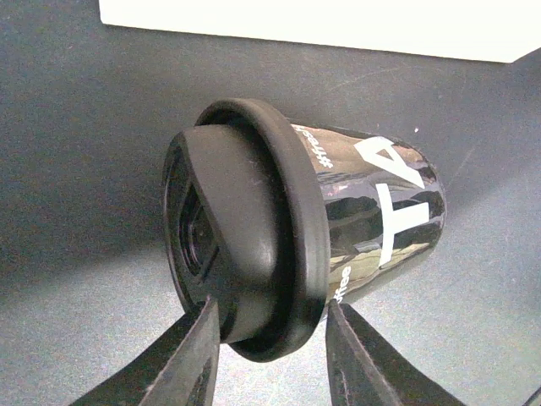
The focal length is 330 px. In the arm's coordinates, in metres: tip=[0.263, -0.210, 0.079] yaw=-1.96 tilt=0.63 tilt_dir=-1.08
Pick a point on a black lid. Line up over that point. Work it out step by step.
Black lid: at (245, 228)
Going straight down, the gripper lands at: (273, 319)
Offset right in the picture ≈ -0.012 m
Offset up in the picture ≈ 0.026 m
Picture right, in the arm's axes = (cos(yaw), sin(yaw)) = (cos(-1.96), sin(-1.96)) = (-0.379, -0.925)
Picture up, in the arm's axes = (-sin(yaw), cos(yaw)) = (0.925, -0.379)
Move = offset right × picture right + offset up × picture up = -0.012 × (-0.379, -0.925) + 0.026 × (0.925, -0.379) = (0.029, 0.001) m
New position = tip + move = (0.263, -0.210) + (0.029, 0.001) = (0.292, -0.209) m
Distance to move = √(0.029² + 0.001²) = 0.029 m
Lined up already (within 0.02 m)? 0.029 ≥ 0.02, so no
